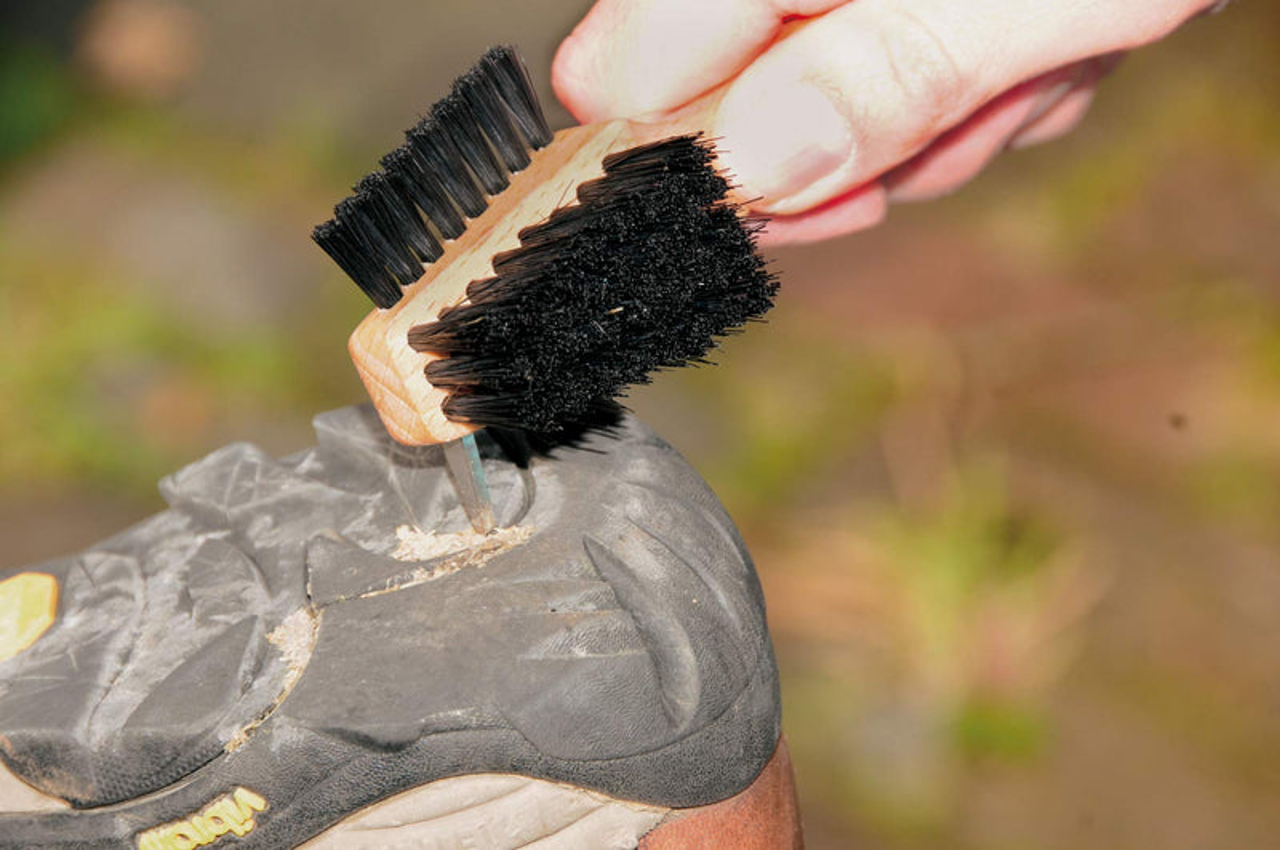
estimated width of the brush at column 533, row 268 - 46 mm
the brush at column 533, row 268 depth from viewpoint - 219 mm
